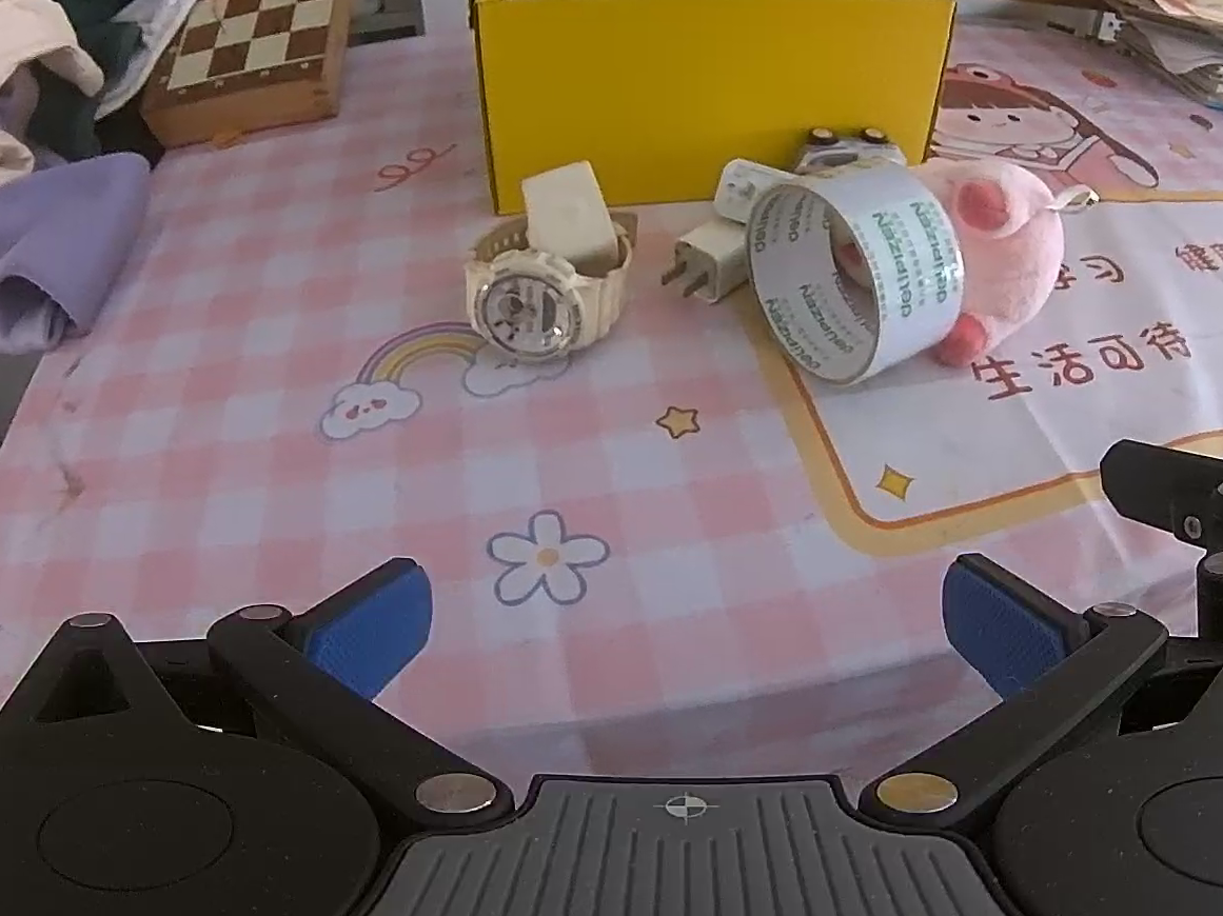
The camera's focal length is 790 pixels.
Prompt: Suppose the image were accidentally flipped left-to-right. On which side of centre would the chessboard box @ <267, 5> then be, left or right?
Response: right

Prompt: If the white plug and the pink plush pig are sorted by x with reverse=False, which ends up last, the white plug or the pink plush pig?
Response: the pink plush pig

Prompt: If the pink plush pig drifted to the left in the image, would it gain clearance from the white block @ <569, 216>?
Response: no

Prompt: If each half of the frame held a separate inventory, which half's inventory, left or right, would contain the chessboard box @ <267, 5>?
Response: left

